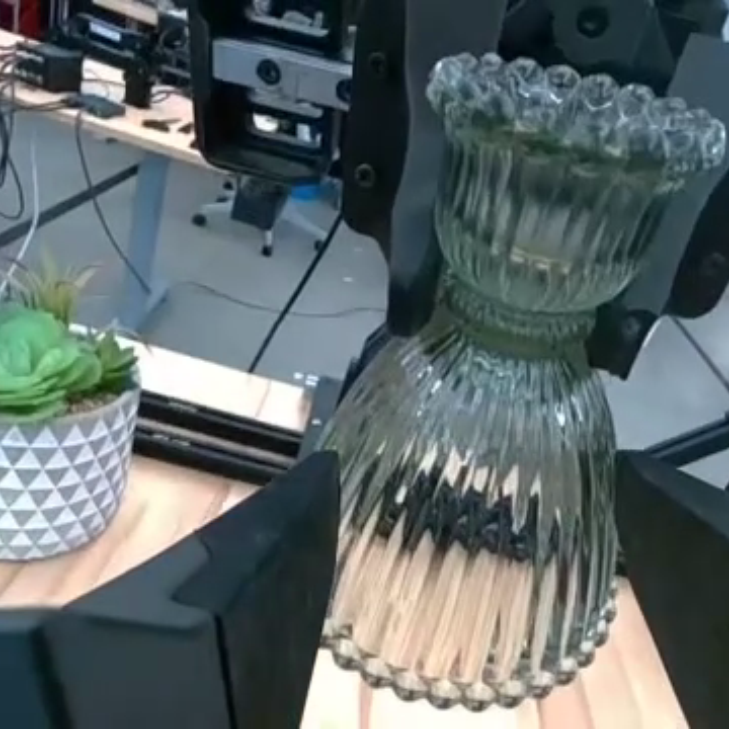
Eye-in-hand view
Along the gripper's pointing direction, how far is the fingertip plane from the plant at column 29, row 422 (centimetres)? 27.3
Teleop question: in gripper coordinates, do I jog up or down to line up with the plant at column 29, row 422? down
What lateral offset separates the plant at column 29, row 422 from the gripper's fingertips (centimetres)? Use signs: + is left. +25.6
